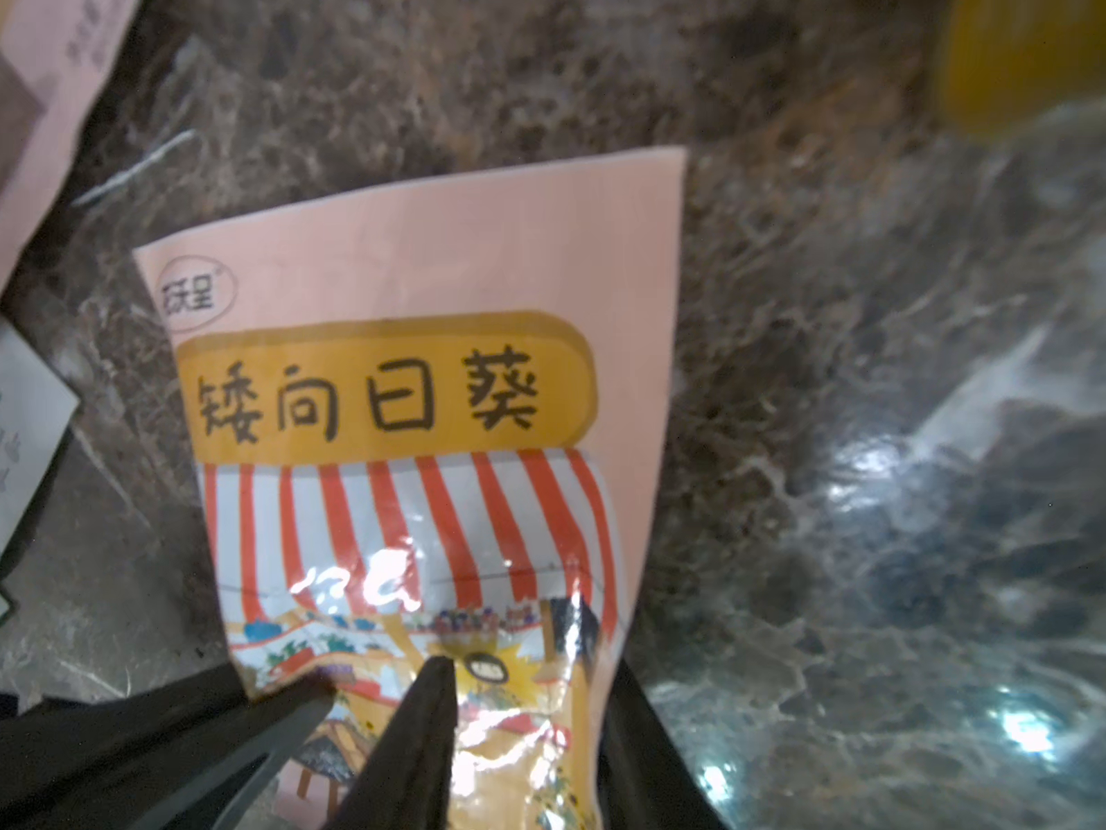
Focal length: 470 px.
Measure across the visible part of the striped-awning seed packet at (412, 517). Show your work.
Real size ~ 8.8 cm
Edges: (210, 544), (655, 485)
Size in pixels = sqrt((655 - 210)**2 + (544 - 485)**2) = 449 px
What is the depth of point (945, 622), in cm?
7.4
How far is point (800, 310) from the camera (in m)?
0.07
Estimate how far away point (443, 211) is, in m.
0.07
